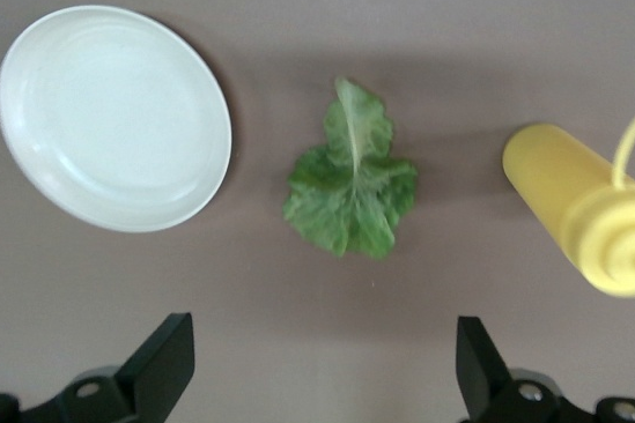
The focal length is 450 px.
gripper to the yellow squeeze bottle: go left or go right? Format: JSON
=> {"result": "right"}
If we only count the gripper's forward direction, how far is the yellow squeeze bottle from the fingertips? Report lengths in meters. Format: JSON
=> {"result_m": 0.081}
